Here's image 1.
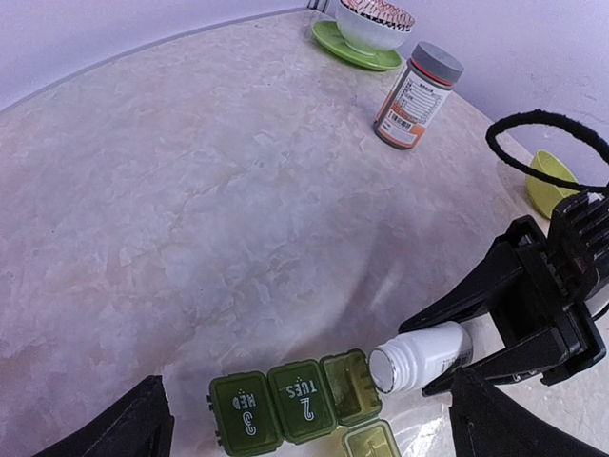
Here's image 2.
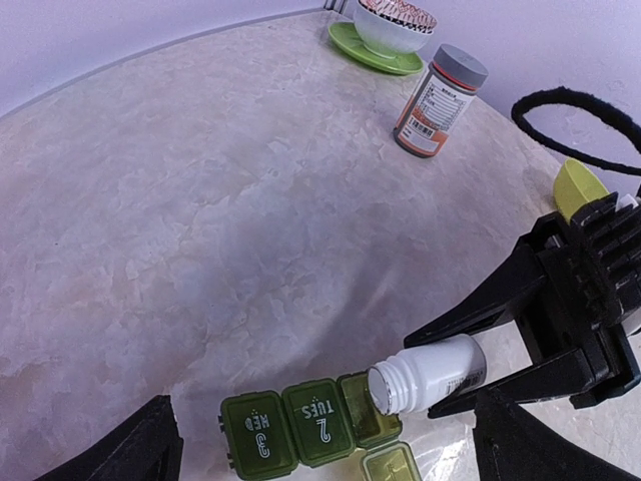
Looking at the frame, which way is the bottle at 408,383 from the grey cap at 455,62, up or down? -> down
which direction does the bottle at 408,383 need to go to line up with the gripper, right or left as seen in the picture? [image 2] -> left
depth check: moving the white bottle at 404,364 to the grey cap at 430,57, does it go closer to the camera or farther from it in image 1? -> farther
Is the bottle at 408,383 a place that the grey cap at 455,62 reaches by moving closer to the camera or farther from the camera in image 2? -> closer
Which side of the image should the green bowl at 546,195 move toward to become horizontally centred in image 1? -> left
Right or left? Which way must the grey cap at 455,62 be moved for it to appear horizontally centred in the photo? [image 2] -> left
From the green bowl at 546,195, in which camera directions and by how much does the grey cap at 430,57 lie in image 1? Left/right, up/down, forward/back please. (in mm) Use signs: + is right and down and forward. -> (-195, -112, -90)
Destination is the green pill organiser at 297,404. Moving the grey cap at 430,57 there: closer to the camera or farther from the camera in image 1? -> closer
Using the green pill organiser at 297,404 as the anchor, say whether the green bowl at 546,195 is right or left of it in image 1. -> right
